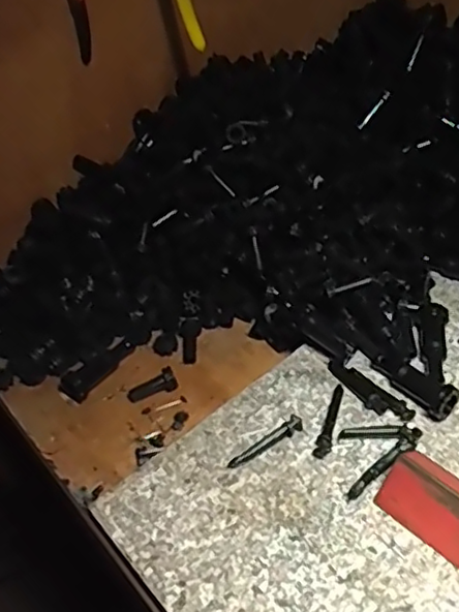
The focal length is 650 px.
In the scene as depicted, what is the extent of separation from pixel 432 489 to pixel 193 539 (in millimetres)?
150

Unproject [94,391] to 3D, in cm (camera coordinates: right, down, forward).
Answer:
(-10.9, 6.9, 53.6)

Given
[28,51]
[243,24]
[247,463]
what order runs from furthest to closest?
[243,24] > [28,51] > [247,463]

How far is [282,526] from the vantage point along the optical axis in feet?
1.354

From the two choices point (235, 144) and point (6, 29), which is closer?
point (6, 29)

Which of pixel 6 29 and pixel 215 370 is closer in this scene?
pixel 6 29

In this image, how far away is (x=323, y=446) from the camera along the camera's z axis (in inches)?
17.63

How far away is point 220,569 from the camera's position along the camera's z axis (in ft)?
1.309

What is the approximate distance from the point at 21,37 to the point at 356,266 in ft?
1.040

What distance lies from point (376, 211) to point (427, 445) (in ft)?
0.694

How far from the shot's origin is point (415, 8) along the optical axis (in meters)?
0.725

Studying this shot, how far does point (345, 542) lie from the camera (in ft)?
1.321

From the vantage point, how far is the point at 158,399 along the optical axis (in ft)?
1.730

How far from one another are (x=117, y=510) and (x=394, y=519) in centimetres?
17.7

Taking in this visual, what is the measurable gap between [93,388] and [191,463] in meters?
0.126

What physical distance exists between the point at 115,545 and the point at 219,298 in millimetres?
234

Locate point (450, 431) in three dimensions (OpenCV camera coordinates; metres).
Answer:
(0.153, 0.087, 0.451)

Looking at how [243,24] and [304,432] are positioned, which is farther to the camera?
[243,24]

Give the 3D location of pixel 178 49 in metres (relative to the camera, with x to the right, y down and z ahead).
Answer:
(-0.048, -0.239, 0.597)

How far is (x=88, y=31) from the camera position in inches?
20.79

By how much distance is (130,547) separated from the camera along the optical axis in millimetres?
415

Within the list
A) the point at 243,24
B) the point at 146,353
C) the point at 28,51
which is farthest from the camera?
the point at 243,24

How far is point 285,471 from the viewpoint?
44.0cm
